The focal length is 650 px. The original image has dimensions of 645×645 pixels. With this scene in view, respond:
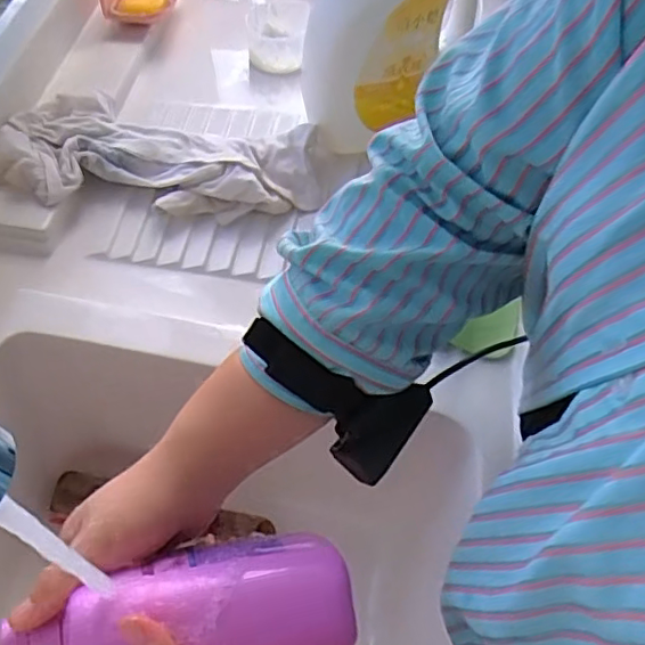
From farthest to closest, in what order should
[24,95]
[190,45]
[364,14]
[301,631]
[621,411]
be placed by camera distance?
[190,45], [24,95], [364,14], [301,631], [621,411]

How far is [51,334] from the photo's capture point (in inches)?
21.80

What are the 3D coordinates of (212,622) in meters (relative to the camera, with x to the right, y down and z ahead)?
(-0.062, 0.167, 0.356)

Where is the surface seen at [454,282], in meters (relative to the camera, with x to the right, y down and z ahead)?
(0.072, -0.023, 0.385)

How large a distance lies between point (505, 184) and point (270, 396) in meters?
0.17

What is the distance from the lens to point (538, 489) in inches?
12.16

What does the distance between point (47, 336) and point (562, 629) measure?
1.488 feet

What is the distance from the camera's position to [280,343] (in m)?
0.39

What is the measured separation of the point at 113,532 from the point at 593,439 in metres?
0.26

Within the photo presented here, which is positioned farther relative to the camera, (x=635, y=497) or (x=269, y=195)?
(x=269, y=195)

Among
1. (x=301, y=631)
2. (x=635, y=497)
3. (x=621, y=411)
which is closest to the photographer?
(x=635, y=497)

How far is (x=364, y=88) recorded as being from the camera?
627 millimetres

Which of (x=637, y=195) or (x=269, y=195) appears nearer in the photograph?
(x=637, y=195)

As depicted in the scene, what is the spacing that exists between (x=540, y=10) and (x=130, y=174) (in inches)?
17.92

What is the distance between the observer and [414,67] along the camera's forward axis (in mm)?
639

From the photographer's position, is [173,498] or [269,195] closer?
[173,498]

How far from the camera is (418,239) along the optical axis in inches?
14.49

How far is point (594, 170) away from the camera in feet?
0.93

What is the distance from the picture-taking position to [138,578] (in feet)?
1.19

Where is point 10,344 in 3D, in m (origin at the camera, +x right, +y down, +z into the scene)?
(-0.281, 0.020, 0.551)

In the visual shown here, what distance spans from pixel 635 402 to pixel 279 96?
2.130ft

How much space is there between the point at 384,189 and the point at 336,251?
1.68 inches

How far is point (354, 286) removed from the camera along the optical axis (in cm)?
37.1
